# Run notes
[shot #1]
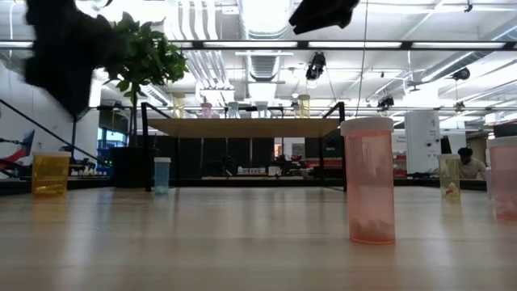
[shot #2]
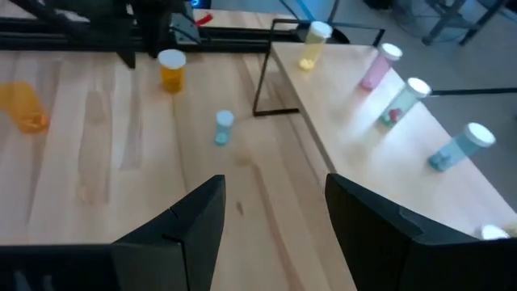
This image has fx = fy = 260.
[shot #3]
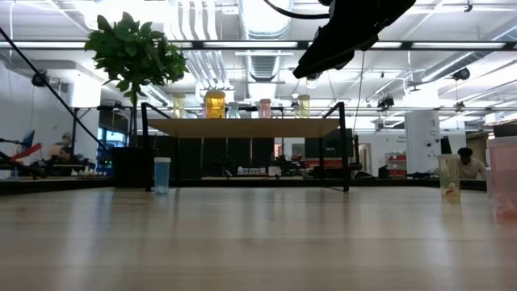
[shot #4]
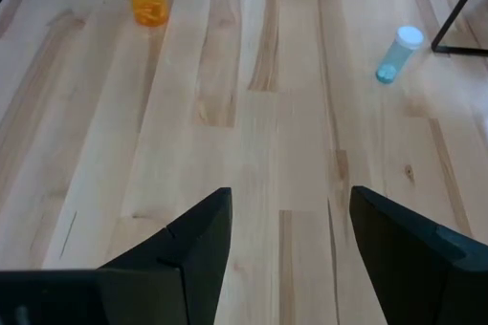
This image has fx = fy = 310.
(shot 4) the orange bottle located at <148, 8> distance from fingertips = 333 millimeters
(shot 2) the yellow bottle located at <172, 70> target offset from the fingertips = Left: 157 millimeters; up: 16 millimeters; forward: 372 millimeters
